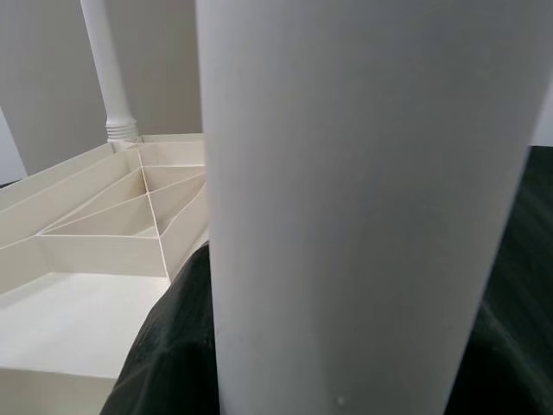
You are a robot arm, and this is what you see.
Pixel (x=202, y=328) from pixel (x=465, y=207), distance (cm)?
4.7 centimeters

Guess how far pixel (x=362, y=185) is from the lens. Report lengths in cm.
5.0 centimeters

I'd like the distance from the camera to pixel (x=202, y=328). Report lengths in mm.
60 millimeters

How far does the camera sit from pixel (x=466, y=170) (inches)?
2.0 inches

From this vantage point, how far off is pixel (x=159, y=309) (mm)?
66 millimeters

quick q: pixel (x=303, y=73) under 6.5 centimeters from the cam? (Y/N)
Y

